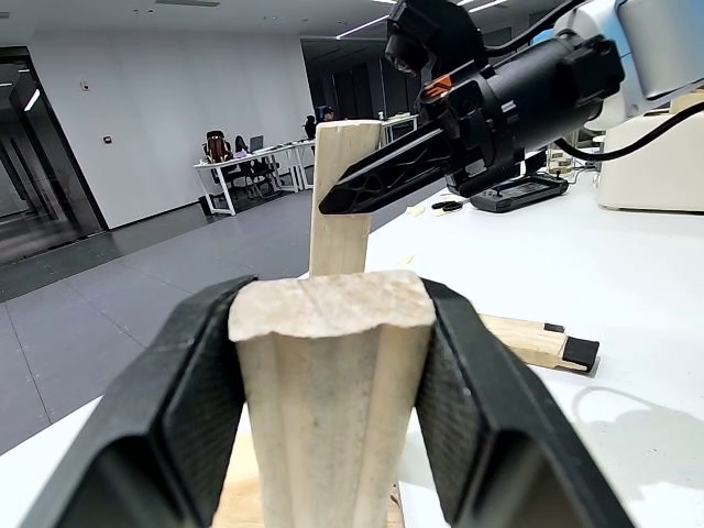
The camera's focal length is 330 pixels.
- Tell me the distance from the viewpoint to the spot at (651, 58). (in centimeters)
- approx. 19 cm
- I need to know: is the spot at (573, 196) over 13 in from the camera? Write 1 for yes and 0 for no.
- 1
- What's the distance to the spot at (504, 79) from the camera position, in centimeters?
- approx. 18 cm
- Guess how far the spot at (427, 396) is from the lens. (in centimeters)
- approx. 7 cm
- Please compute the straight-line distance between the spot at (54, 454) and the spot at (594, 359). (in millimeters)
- approx. 526 mm
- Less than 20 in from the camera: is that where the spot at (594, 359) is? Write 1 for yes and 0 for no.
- 1
